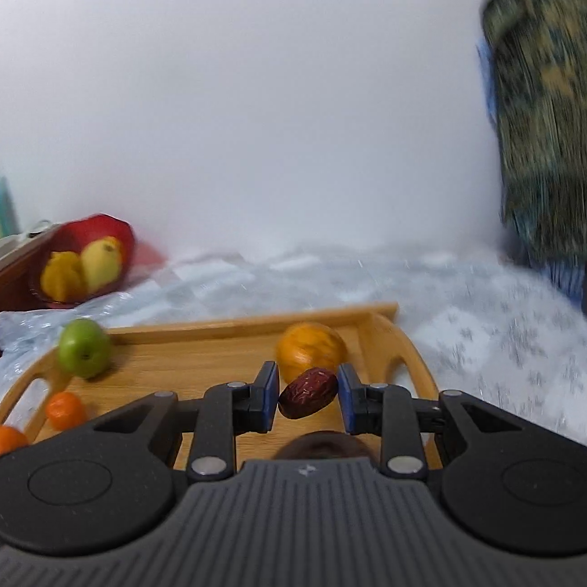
(1) If a divider is placed between the wrinkled brown date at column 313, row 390 and the apple, on which side of it in the image does the apple end up, left or right?
Solution: left
(2) Would light from a torch held at the apple have to travel right or left across the picture to reach the large yellowish orange at column 308, row 345?
Solution: right
(3) Placing ten identical items end to end, which would make the shorter row: ten of the wrinkled brown date or the apple?
Solution: the wrinkled brown date
(4) If held right in front of the wrist camera, which would block more of the view, the wrinkled brown date or the apple?
Solution: the apple
(5) Relative to the wrinkled brown date, does the apple belong to the background or the foreground of the shot?
Solution: the background
(6) If the photo were rotated 360 degrees, which side would the silvery snowflake cloth at column 494, row 333 end up on, left or right?
Solution: right
